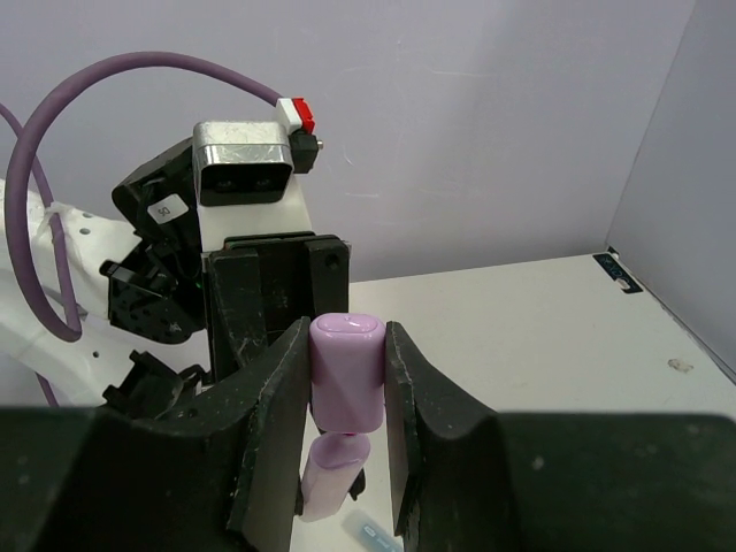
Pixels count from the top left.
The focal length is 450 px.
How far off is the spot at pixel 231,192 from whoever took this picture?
It's 22.1 cm away.

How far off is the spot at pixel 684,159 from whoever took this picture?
It's 67.4 cm away.

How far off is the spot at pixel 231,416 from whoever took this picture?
It's 7.3 cm away.

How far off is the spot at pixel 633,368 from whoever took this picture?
It's 63.3 cm away.

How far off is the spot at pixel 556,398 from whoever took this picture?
It's 60.0 cm away.

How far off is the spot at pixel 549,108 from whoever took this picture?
It's 69.1 cm away.

